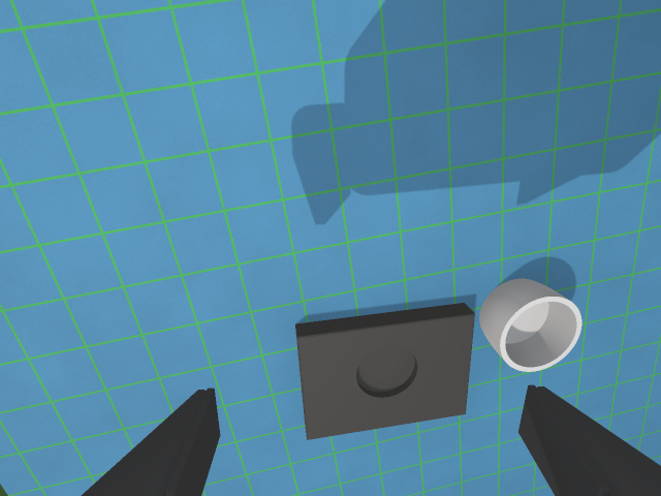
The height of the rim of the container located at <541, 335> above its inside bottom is 1.6 centimeters.
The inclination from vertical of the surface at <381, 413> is 90°.
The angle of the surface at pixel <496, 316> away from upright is 2°.
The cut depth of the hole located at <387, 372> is 0.4 centimeters.
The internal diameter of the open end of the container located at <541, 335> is 3.1 centimeters.
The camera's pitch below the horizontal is 67°.
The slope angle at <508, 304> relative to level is 88°.
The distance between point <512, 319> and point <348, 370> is 6.8 centimeters.
